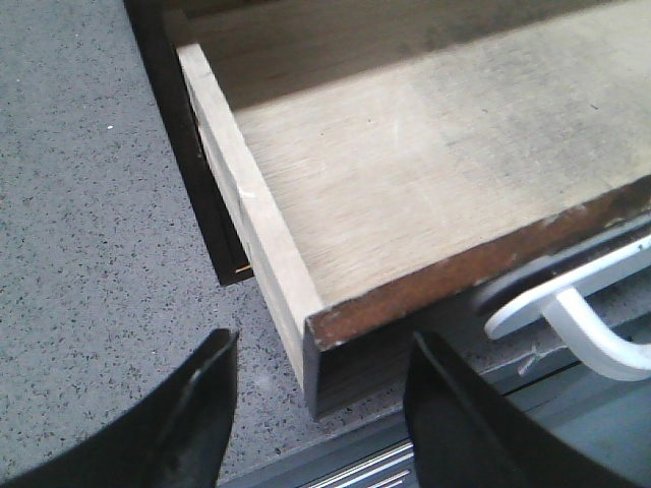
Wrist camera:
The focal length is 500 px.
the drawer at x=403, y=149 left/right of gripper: right
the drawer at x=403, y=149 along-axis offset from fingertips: 142 mm
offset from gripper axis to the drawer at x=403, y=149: 40 mm to the right / 20 mm up
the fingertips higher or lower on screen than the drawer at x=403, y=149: lower
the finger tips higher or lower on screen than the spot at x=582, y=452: higher
